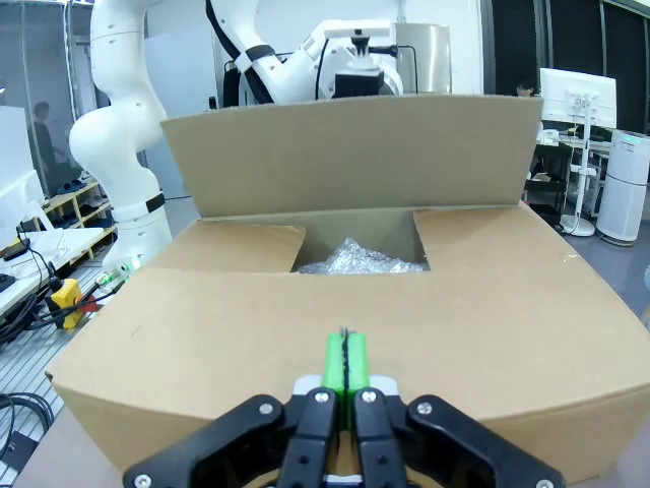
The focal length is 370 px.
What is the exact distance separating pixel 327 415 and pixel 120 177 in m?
0.640

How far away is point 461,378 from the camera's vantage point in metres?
0.145

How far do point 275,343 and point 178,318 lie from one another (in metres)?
0.065

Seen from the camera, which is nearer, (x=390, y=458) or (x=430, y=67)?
(x=390, y=458)

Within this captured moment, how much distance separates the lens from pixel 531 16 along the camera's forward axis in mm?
2776

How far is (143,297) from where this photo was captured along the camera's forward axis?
0.229 m

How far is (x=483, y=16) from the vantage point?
2.893 m

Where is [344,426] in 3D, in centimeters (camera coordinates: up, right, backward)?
(-5.7, 0.9, -11.4)

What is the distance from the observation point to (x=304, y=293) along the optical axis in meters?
0.216

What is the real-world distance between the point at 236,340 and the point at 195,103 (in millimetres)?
3317

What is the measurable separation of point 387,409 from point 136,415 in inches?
4.52

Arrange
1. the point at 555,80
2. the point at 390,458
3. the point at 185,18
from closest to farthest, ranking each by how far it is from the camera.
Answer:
1. the point at 390,458
2. the point at 555,80
3. the point at 185,18

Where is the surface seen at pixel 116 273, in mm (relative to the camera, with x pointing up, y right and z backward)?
(-41, -425, -709)

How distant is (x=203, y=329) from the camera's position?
0.191 metres

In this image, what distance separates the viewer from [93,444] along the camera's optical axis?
24.2 centimetres

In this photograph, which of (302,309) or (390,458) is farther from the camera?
(302,309)

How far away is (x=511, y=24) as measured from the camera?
2.867m
